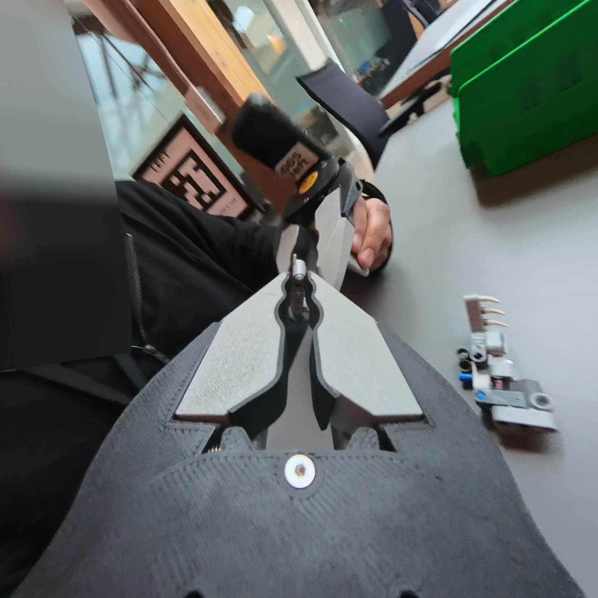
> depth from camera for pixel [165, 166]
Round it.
73 cm
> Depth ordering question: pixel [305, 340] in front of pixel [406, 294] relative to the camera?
no
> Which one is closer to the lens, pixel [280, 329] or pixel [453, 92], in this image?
pixel [280, 329]
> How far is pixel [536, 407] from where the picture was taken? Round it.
12 cm
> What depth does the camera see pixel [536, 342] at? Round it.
15 cm
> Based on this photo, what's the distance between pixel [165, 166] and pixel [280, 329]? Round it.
85 cm
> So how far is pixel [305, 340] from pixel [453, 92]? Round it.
42 cm
